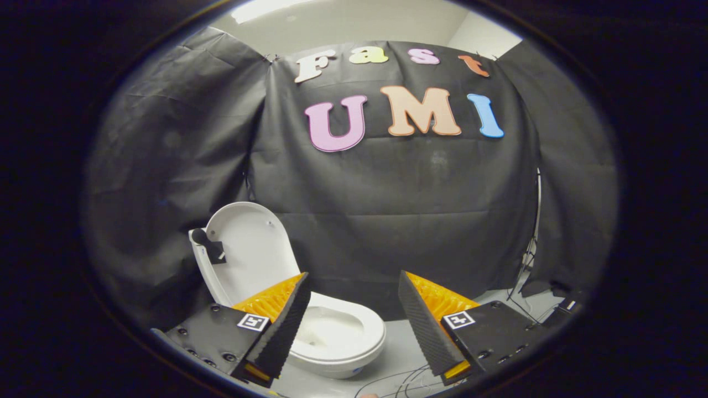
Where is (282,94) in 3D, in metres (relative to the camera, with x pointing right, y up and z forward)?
(-0.467, 0.782, 0.832)

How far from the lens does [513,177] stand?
711 mm

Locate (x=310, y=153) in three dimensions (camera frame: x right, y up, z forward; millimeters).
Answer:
(-235, 289, 809)

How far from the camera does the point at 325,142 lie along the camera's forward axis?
31.40 inches

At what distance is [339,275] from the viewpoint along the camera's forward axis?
2.726 ft

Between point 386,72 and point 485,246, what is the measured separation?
1.212m

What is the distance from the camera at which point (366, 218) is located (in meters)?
0.795

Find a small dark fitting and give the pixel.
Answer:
[209,247]

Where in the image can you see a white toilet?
[337, 337]

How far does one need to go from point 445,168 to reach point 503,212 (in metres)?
0.434

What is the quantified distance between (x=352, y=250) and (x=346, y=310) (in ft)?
1.270

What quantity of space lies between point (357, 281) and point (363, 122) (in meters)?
0.873

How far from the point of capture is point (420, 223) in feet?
2.535

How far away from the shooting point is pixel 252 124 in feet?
2.746

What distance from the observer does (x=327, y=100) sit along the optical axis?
0.780 meters

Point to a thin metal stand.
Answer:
(532,243)

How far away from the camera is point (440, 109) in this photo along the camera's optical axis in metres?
0.722

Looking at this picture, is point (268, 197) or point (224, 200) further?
point (268, 197)
